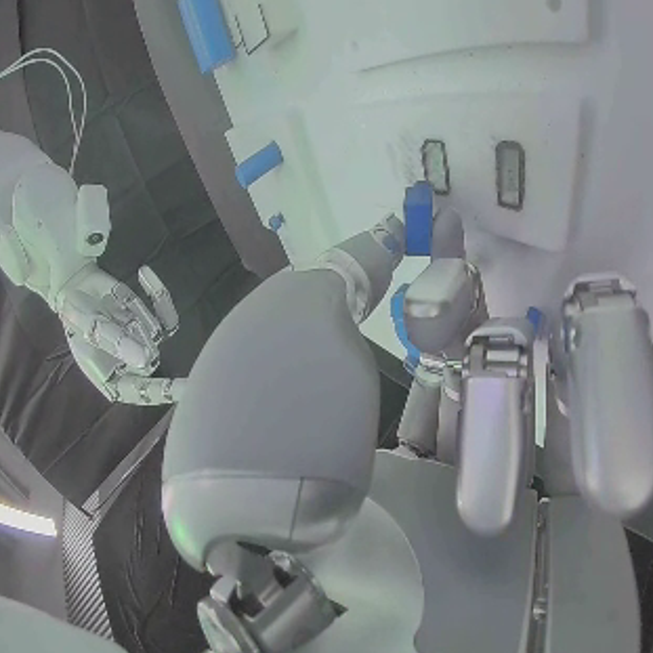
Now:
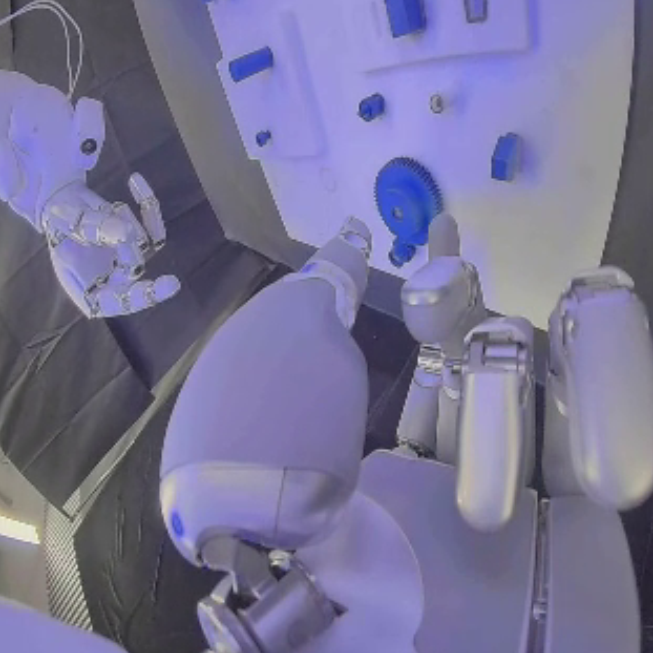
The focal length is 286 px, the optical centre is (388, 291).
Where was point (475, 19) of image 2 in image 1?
[508, 205]
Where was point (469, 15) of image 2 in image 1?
[501, 198]
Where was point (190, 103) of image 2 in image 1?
[201, 147]
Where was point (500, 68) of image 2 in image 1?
[530, 251]
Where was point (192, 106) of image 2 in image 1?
[203, 150]
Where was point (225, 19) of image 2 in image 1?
[230, 90]
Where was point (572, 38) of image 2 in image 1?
[615, 249]
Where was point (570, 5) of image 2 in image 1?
[620, 214]
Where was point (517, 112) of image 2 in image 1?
[542, 294]
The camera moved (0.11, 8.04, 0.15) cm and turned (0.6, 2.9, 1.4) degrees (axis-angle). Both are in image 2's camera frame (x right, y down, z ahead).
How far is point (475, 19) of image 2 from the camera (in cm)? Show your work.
In image 1: (508, 205)
Lens distortion: too large to triangulate
Estimated depth ≈ 11.7 cm
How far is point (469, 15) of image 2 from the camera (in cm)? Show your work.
In image 1: (501, 198)
Lens distortion: too large to triangulate
Estimated depth ≈ 11.7 cm
